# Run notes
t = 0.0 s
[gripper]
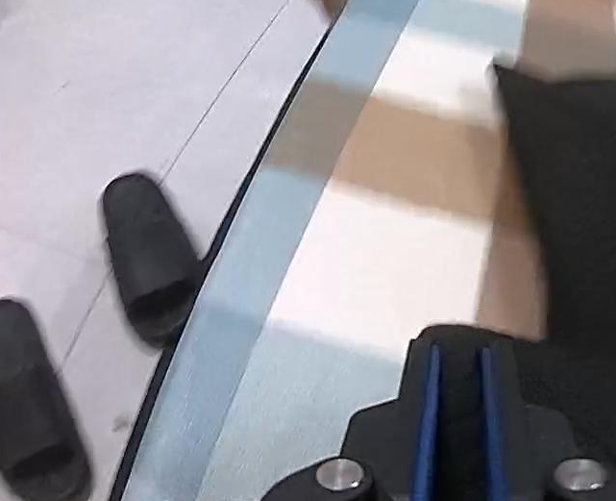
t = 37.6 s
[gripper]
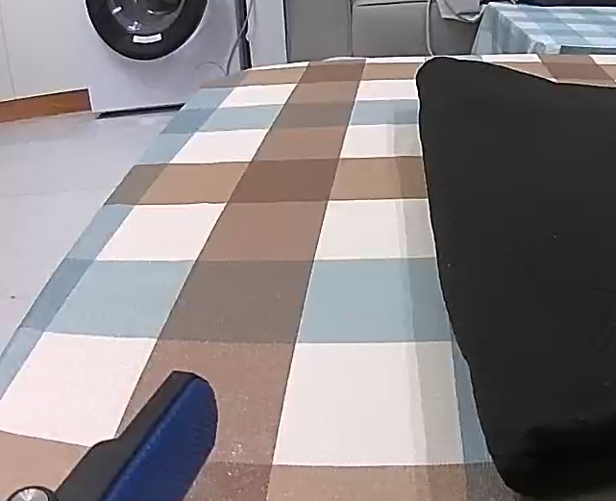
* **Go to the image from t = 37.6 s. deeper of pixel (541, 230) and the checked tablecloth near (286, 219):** The checked tablecloth near (286, 219).
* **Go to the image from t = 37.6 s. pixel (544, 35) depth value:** 117.8 cm.
